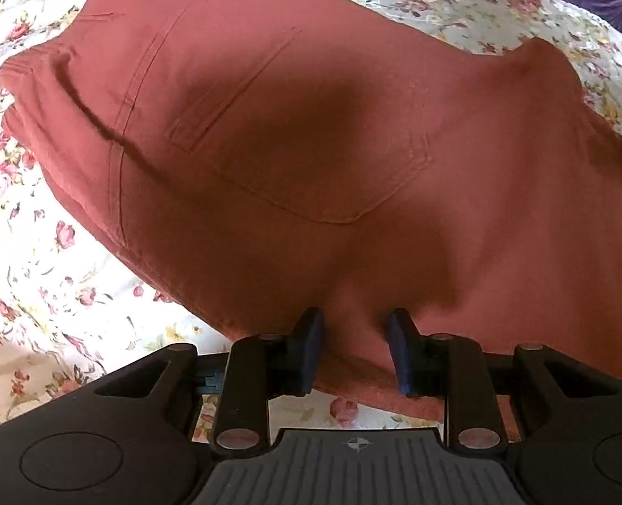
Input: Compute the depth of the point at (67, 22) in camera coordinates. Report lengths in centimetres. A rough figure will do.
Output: 23 centimetres from the camera.
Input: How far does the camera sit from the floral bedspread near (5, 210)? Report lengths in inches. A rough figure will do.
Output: Approximately 7 inches.
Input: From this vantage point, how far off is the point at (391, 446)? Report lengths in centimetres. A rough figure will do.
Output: It's 6 centimetres away.
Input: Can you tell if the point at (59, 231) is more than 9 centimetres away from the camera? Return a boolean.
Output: true
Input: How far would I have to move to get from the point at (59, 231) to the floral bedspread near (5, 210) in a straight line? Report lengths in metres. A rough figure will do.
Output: roughly 0.04 metres
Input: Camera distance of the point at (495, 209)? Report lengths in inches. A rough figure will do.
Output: Depth: 7 inches.
